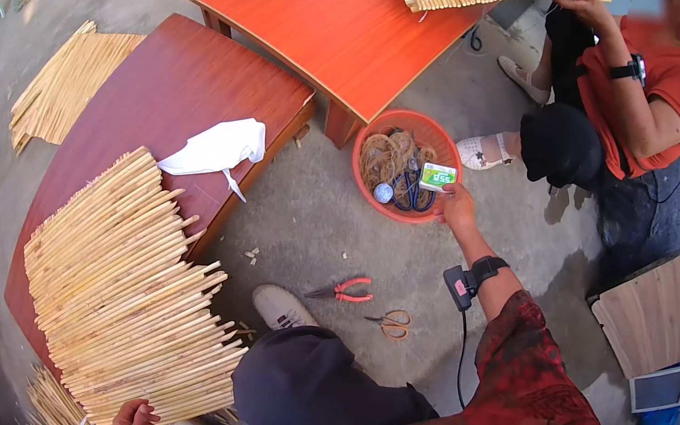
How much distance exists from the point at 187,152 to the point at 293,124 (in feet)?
0.675

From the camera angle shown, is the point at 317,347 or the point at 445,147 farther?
the point at 445,147

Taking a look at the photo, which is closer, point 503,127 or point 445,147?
point 445,147

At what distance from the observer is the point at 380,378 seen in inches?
25.53

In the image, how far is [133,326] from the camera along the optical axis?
38.1cm

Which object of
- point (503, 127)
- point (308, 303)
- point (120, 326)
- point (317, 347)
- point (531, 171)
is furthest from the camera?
point (503, 127)

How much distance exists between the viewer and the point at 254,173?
1.670 feet

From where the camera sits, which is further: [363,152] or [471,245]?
[363,152]

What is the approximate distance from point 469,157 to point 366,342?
1.870ft

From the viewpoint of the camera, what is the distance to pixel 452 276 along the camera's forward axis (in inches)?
16.51

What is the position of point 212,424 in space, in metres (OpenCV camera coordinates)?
(-0.340, 0.564, 0.540)

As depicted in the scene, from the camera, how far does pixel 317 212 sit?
0.679 meters

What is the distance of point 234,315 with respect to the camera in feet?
1.991

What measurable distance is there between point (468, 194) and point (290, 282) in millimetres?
435

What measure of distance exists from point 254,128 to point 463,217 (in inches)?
15.06

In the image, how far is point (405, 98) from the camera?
74.8cm

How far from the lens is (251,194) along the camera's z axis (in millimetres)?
654

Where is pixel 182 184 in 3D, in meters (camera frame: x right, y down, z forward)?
(-0.279, -0.052, 0.446)

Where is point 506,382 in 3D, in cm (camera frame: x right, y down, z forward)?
(16.4, 16.5, 20.5)

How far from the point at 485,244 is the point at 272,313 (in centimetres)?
45.4

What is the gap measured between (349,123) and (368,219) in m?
0.242

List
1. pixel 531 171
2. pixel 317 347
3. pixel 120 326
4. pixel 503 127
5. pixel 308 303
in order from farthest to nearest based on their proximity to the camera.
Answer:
pixel 503 127
pixel 308 303
pixel 531 171
pixel 120 326
pixel 317 347

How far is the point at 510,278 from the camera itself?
13.87 inches
